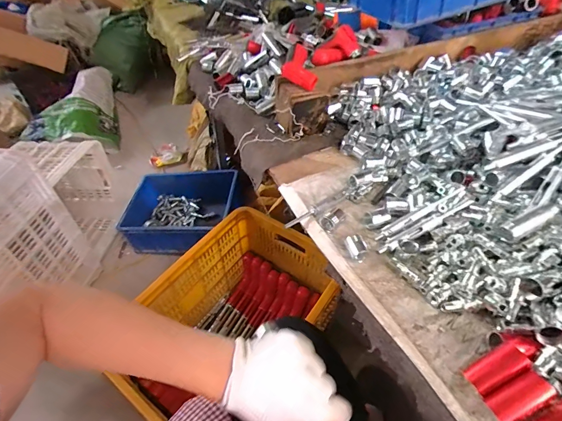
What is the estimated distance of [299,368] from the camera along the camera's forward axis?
322 millimetres

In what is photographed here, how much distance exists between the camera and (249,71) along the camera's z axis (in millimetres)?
908

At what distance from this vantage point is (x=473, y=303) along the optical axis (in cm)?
44.1

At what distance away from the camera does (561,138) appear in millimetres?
508

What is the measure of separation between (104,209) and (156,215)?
32.0 cm

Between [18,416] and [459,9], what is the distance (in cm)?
142.4

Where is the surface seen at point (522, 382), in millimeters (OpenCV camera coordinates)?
(246, 176, 352)

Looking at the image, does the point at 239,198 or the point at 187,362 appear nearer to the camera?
the point at 187,362

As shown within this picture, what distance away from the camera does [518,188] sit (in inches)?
19.90

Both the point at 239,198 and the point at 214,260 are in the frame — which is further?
the point at 239,198

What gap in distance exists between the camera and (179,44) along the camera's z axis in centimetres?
112.5

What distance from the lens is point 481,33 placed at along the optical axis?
870 mm

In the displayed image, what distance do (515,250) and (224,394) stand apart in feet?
1.352

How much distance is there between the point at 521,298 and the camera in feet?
1.365

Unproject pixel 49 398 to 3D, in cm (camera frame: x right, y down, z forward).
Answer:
(-56.7, 46.1, 78.3)

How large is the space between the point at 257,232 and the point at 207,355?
0.660 m

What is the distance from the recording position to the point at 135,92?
2.093 m

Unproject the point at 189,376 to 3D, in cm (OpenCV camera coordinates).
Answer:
(-9.3, 16.9, 33.3)

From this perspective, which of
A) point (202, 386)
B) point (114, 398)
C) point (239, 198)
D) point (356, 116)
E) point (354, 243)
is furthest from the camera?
point (239, 198)

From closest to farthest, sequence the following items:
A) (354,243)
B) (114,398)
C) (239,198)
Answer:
1. (354,243)
2. (114,398)
3. (239,198)

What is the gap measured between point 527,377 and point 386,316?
146 millimetres

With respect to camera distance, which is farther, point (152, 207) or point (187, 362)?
point (152, 207)

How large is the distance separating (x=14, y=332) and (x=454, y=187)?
590 millimetres
